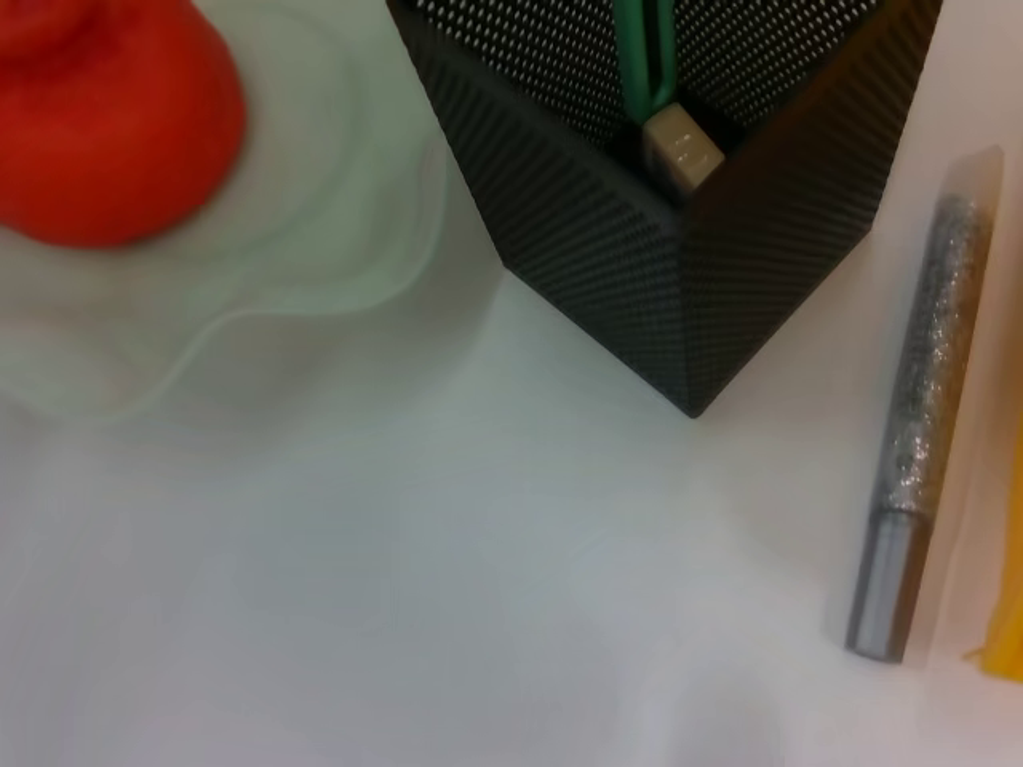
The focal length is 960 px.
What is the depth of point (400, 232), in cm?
28.2
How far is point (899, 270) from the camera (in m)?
0.253
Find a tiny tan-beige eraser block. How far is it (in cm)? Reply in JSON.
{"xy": [686, 146], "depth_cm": 24.8}
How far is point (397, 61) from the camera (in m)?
0.301
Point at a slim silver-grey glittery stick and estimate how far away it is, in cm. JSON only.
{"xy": [921, 465], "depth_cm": 22.8}
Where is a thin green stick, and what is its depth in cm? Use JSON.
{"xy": [640, 50], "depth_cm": 22.9}
